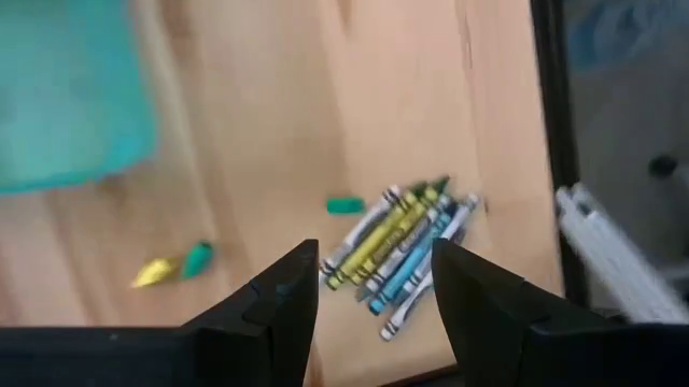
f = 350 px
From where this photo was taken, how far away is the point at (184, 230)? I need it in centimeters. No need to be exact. Roughly 21 cm from the viewpoint.
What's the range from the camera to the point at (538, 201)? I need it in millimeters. That's 241 mm.
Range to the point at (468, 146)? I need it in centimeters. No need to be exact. 23 cm, roughly.
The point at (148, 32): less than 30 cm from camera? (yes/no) Yes
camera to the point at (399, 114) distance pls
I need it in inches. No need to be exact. Around 9 in.
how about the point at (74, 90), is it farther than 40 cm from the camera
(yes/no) No
